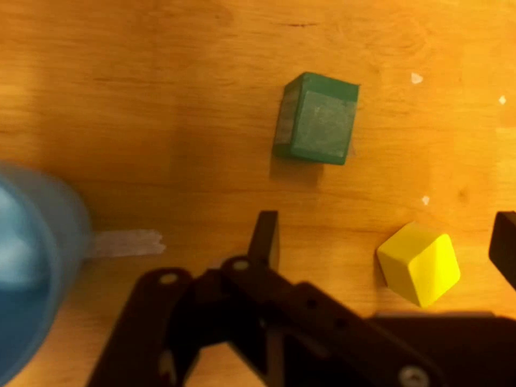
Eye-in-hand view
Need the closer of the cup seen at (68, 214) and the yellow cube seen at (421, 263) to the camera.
the cup

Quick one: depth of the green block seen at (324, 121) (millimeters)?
~191 mm

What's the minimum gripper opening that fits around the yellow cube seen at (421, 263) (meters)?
~0.048 m

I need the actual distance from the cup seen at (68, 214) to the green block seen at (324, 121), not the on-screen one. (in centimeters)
~12.0 cm

